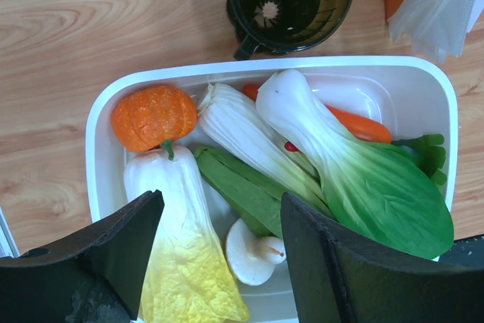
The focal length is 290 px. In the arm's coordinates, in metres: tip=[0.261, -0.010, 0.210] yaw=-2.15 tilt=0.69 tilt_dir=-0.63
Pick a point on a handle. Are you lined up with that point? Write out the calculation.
Handle: pixel (248, 46)
Where the gripper would land if lowered straight down: (211, 148)
Offset right in the image ≈ 0.034 m
Offset up in the image ≈ 0.102 m
Image right, in the arm's axes = (cos(yaw), sin(yaw)) = (cos(-2.15), sin(-2.15)) = (-0.547, -0.837)
Image up, in the arm's axes = (-sin(yaw), cos(yaw)) = (0.837, -0.547)
Move = offset right × image right + offset up × image up = 0.034 × (-0.547, -0.837) + 0.102 × (0.837, -0.547) = (0.067, -0.084) m
Target = tip + move = (0.261, -0.010) + (0.067, -0.084) = (0.328, -0.094) m
Length of the move = √(0.067² + (-0.084)²) = 0.107 m
Lined up (within 0.02 m)? 0.107 ≥ 0.02, so no
